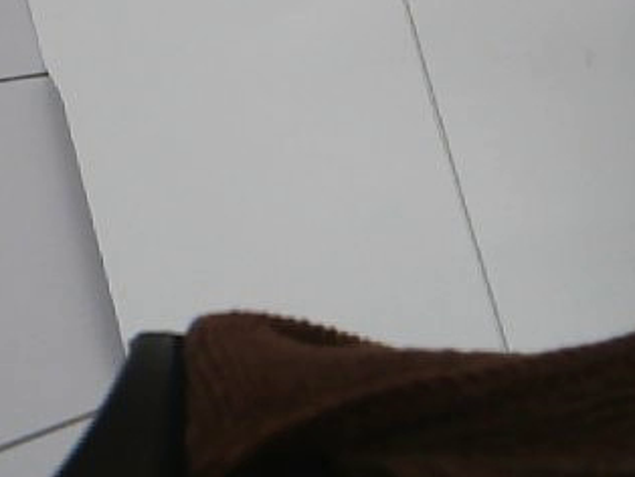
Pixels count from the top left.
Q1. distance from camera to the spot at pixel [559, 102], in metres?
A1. About 0.643 m

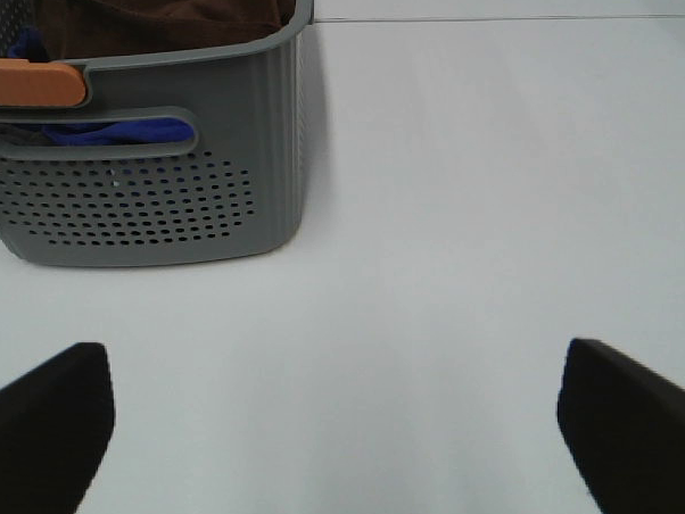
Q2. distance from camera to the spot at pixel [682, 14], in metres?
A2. About 0.679 m

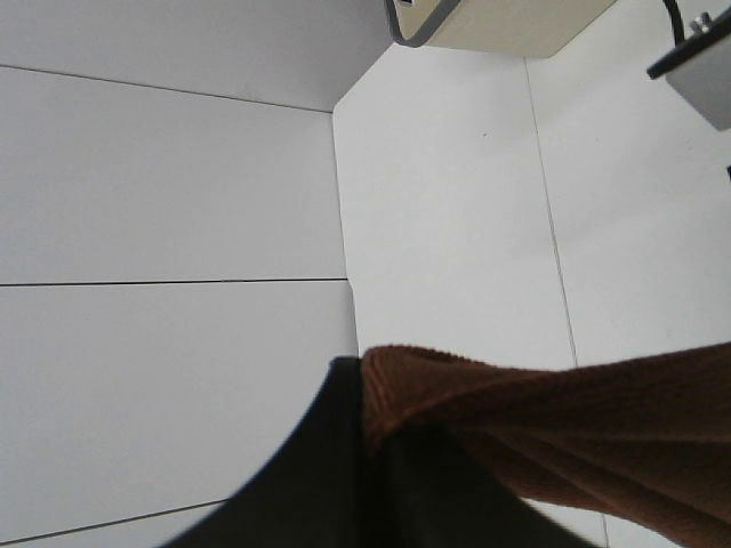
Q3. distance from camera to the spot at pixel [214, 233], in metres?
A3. About 1.059 m

